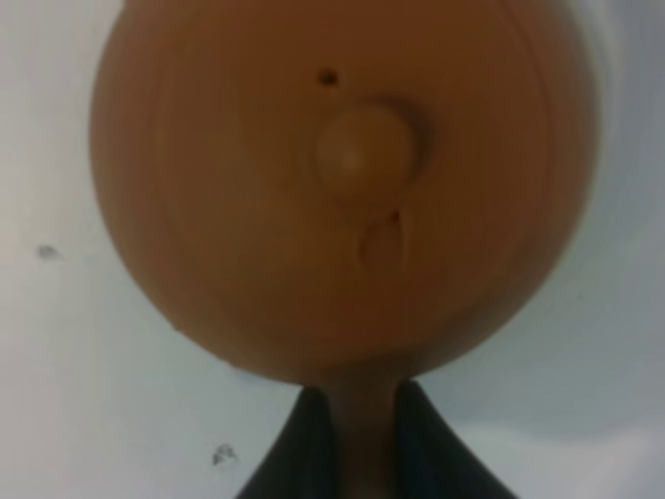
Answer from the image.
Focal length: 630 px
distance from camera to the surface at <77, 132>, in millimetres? Roughly 149 millimetres from the viewpoint.
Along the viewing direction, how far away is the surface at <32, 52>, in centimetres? That's 14.1 centimetres.
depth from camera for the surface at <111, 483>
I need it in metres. The surface at <111, 483> sits about 0.183 metres away.
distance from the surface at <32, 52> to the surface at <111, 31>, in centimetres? approx 1.8 centimetres
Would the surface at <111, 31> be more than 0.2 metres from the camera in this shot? No.
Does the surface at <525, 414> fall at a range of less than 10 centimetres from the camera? No.
